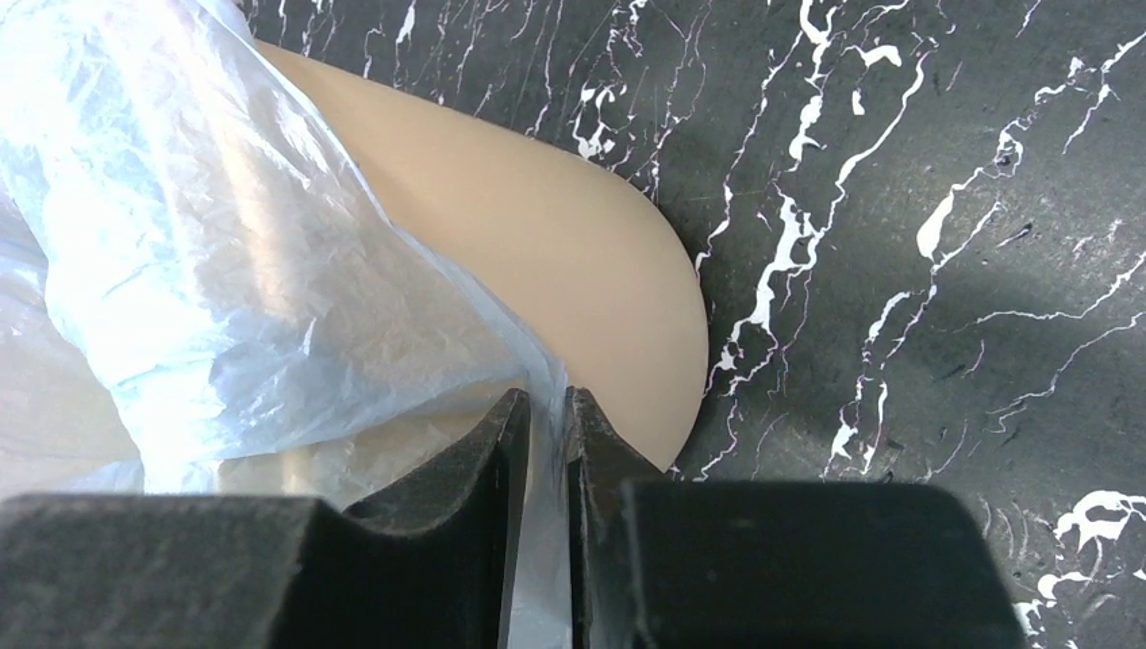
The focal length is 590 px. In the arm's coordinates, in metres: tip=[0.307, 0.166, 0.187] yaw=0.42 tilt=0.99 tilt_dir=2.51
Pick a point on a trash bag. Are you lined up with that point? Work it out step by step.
Trash bag: pixel (296, 350)
Where the gripper would land, going straight down: (766, 349)
Offset right in the picture ≈ -0.025 m
Offset up in the picture ≈ 0.015 m
Picture right, in the arm's axes = (cos(yaw), sin(yaw)) = (cos(0.42), sin(0.42)) = (0.913, 0.408)
Picture up, in the arm's axes = (-sin(yaw), cos(yaw)) = (-0.408, 0.913)
Move = offset right × picture right + offset up × picture up = -0.025 × (0.913, 0.408) + 0.015 × (-0.408, 0.913) = (-0.029, 0.003) m
Target = tip + move = (0.307, 0.166) + (-0.029, 0.003) = (0.278, 0.169) m
Distance to move = √((-0.029)² + 0.003²) = 0.029 m
Lined up (within 0.02 m)? 0.029 ≥ 0.02, so no
